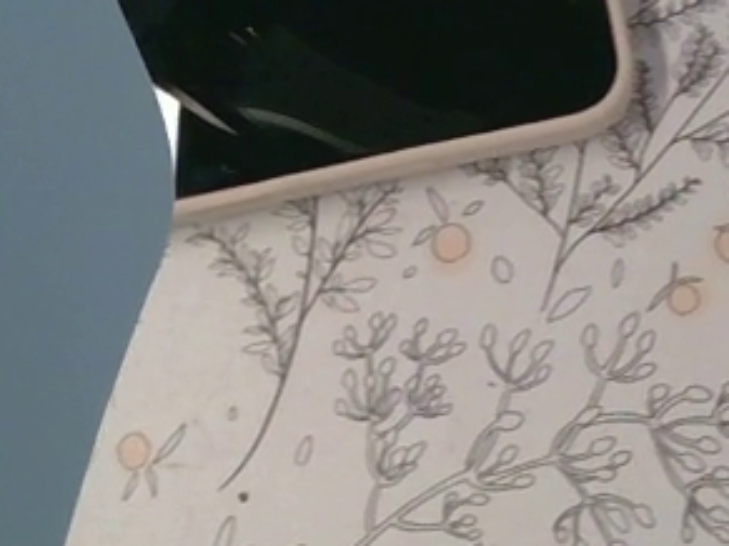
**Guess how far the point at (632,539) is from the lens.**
22.7 cm.

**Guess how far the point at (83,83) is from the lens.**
10.3 cm.

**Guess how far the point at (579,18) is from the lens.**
24.0 cm.

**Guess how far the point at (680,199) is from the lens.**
23.7 cm.

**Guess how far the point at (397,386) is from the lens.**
24.8 cm.

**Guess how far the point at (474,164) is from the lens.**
25.3 cm.

